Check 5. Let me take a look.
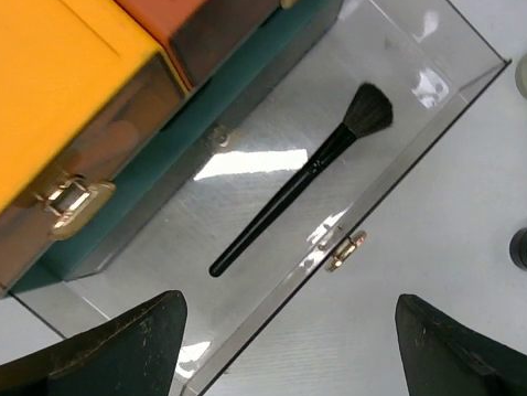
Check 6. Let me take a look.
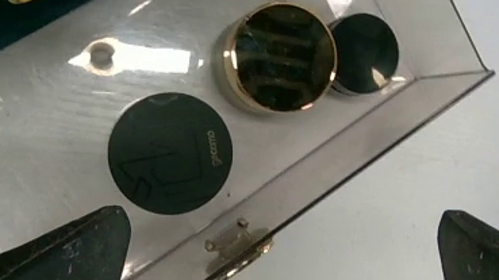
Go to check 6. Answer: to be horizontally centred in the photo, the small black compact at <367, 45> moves left.
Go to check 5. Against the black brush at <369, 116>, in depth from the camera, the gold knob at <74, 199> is closer.
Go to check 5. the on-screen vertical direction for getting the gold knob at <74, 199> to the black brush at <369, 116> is up
